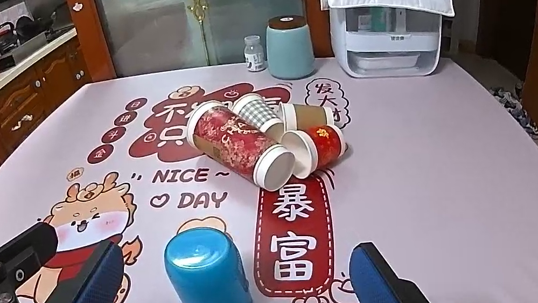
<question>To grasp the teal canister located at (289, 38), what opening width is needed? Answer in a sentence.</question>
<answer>My estimate is 10.8 cm.</answer>
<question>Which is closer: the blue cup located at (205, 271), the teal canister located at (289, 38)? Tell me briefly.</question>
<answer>Closer: the blue cup</answer>
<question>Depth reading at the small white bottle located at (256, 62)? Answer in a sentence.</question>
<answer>Its depth is about 82.1 cm.</answer>
